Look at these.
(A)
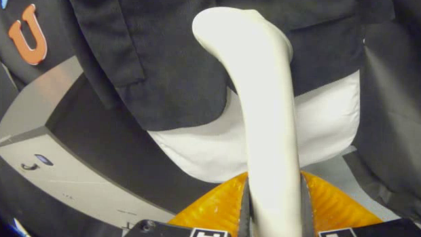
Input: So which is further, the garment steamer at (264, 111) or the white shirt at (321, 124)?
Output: The white shirt.
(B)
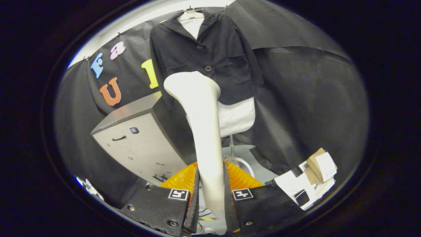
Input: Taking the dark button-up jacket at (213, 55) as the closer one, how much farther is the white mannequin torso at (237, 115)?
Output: 13.2 cm.
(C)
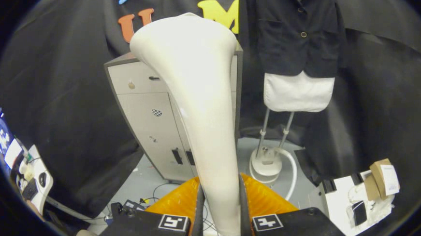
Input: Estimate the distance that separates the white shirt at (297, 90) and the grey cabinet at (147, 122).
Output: 64.8 cm.
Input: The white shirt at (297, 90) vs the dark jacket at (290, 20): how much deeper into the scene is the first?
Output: 13.9 cm.
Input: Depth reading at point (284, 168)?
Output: 114.6 cm.
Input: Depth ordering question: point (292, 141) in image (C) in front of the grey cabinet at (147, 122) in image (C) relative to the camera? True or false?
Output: False.
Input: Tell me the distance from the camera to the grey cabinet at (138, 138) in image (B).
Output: 37.8 cm.
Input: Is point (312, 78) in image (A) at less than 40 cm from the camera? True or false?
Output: True.
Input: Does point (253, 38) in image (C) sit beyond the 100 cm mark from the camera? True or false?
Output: False.
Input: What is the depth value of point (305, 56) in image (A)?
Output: 22.1 cm.
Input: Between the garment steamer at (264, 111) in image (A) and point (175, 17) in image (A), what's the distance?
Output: 15.0 cm.
